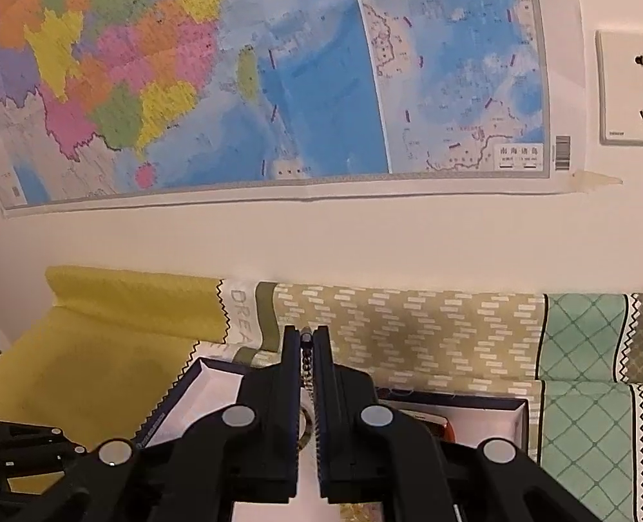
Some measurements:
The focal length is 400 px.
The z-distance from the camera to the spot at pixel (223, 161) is 14.7 inches.
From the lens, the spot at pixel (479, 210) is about 12.3 inches away.
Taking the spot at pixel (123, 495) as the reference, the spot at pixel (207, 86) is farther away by 10.9 inches.
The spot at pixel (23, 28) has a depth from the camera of 13.9 inches.
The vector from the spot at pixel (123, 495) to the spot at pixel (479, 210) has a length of 12.6 inches.
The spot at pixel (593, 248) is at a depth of 11.3 inches.
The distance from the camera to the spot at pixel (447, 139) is 11.4 inches.
